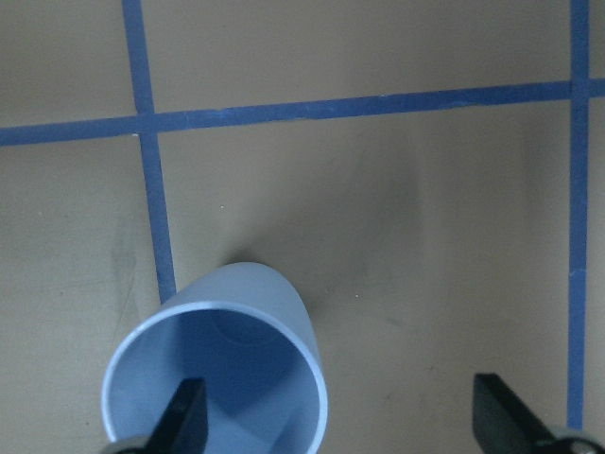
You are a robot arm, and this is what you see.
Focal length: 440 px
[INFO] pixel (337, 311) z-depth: 10.1 inches
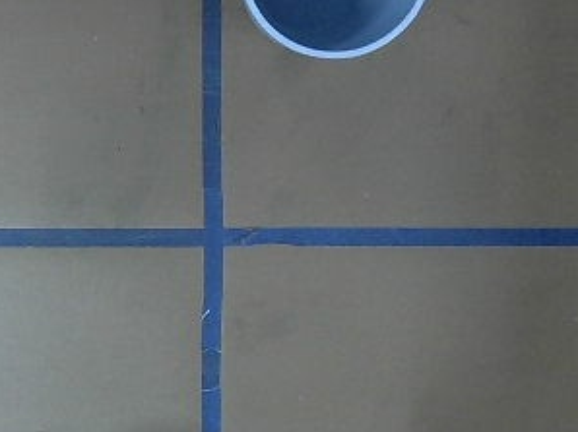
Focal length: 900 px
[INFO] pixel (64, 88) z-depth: 18.1 inches
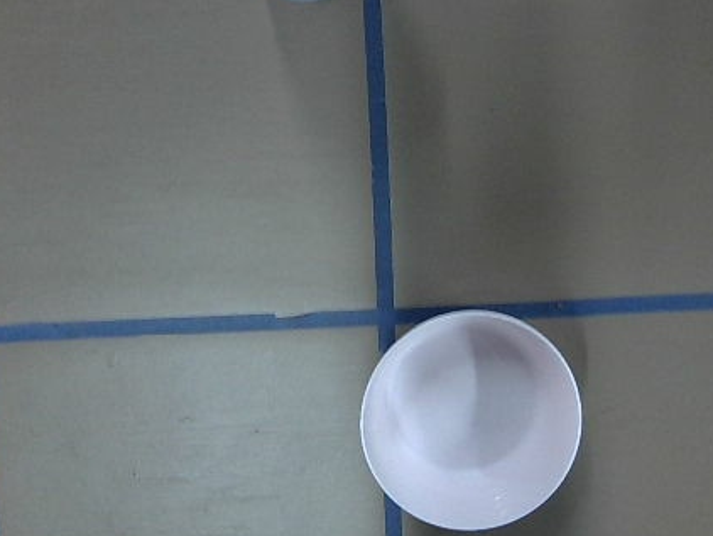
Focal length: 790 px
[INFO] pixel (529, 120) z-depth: 17.5 inches
